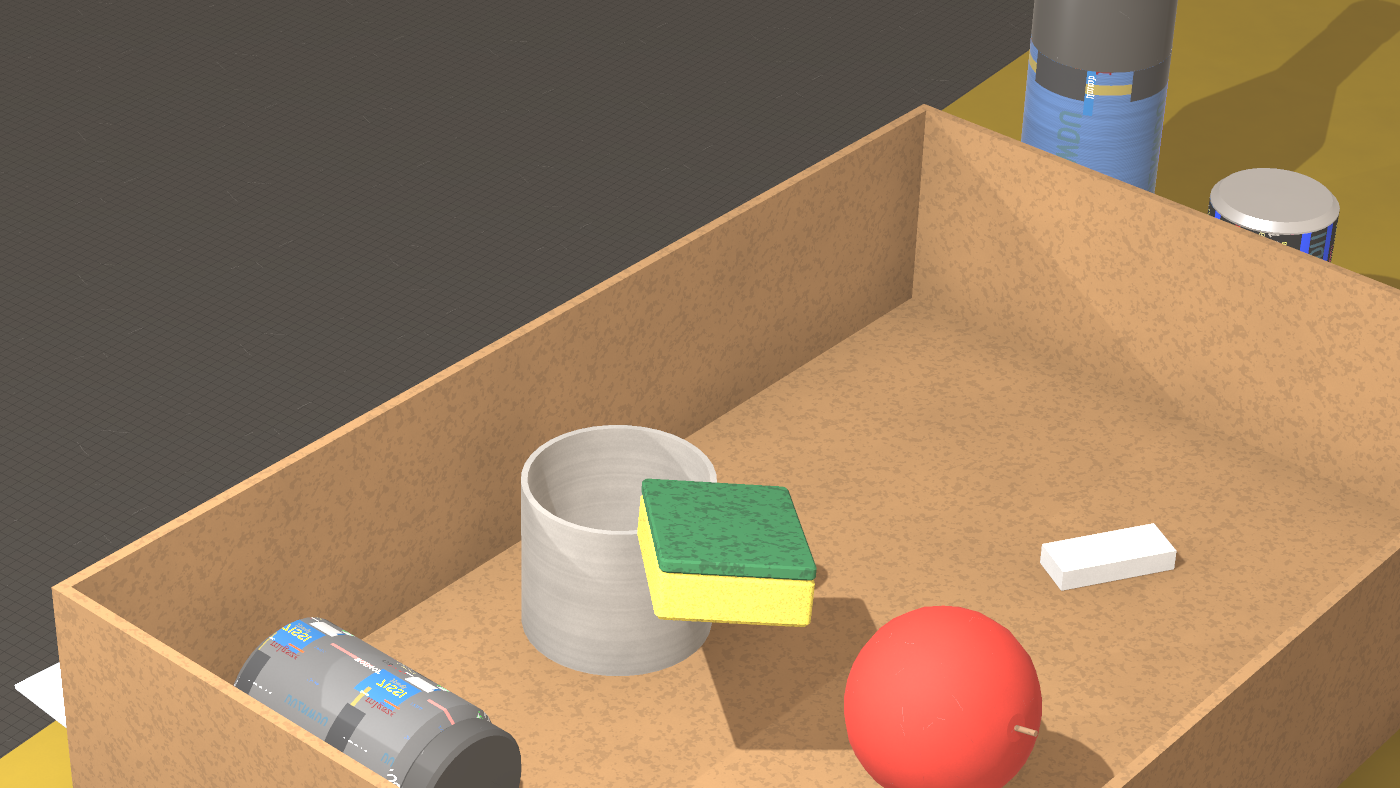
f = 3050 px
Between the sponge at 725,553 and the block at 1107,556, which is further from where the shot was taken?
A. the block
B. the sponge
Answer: A.
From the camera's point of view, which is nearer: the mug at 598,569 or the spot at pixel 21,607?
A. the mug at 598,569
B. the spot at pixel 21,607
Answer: A.
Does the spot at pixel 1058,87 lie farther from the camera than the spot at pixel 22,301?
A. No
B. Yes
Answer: A.
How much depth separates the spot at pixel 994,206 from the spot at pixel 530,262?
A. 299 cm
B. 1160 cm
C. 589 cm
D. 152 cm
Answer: D.
